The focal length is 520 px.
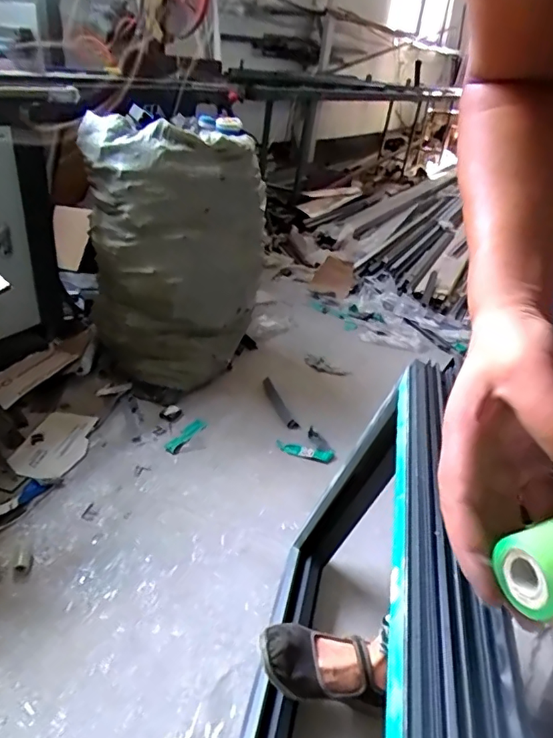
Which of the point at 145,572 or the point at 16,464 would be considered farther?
the point at 16,464

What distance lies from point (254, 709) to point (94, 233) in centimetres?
103.5

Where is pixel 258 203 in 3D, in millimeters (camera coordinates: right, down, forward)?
(-46, -416, 1304)

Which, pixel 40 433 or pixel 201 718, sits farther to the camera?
pixel 40 433

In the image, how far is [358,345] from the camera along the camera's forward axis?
1.813m

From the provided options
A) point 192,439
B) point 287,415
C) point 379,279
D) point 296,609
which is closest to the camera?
point 296,609

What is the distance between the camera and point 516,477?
28.6 cm

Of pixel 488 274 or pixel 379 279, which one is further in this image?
pixel 379 279

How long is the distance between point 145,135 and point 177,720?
105.3cm

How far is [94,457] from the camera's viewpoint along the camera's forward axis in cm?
116.4

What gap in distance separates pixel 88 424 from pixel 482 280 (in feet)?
3.673

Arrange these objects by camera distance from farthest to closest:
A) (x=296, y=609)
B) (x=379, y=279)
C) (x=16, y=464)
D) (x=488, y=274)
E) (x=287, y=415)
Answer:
(x=379, y=279)
(x=287, y=415)
(x=16, y=464)
(x=296, y=609)
(x=488, y=274)

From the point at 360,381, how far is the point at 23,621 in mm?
1153

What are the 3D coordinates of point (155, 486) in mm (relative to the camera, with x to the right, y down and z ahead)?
(-259, 251, 1113)

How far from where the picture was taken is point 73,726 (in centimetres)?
70.2

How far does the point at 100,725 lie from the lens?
703 mm

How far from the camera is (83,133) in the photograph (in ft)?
3.807

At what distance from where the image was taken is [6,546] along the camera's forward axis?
0.942 meters

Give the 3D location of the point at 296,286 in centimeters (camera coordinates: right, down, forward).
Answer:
(8.4, -34.2, 216.3)

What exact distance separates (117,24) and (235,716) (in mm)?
2081

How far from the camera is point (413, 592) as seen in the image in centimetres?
39.4

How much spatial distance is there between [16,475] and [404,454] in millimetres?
871

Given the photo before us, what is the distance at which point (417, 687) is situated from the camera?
13.14 inches
